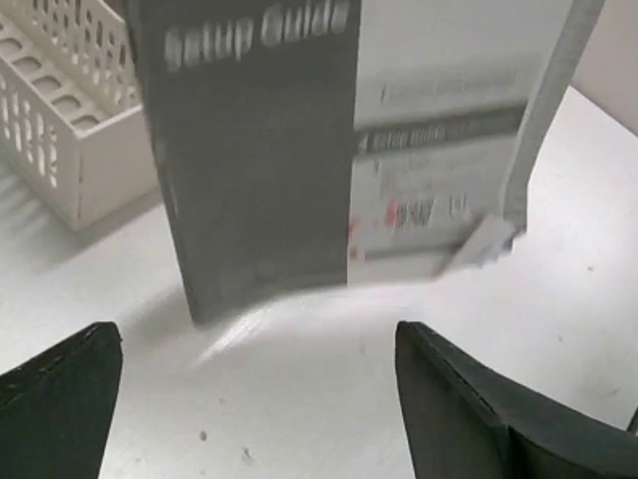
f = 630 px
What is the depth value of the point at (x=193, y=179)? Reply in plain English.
The point at (x=193, y=179) is at a depth of 26.1 cm.
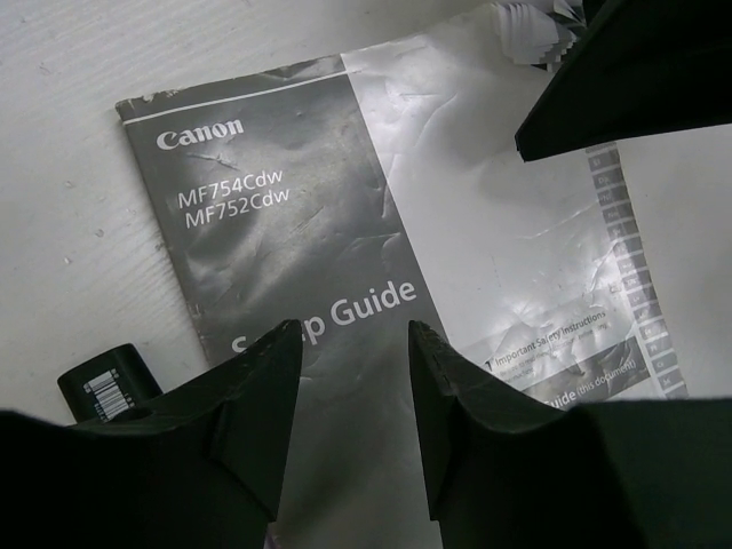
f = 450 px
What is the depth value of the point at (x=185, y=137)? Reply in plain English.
The point at (x=185, y=137) is at a depth of 16.1 cm.
